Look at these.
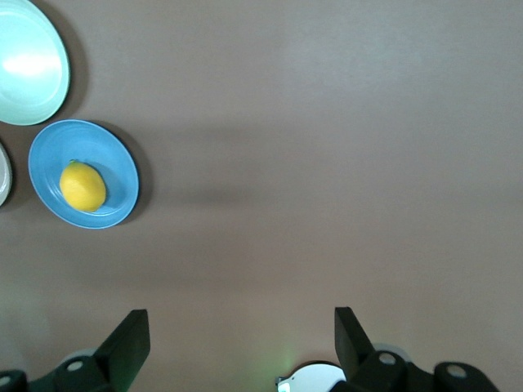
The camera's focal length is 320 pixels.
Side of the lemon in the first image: left.
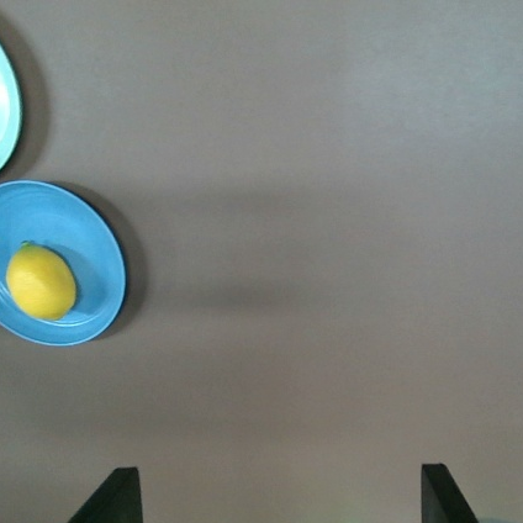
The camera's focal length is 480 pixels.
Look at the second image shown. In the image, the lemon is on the left.
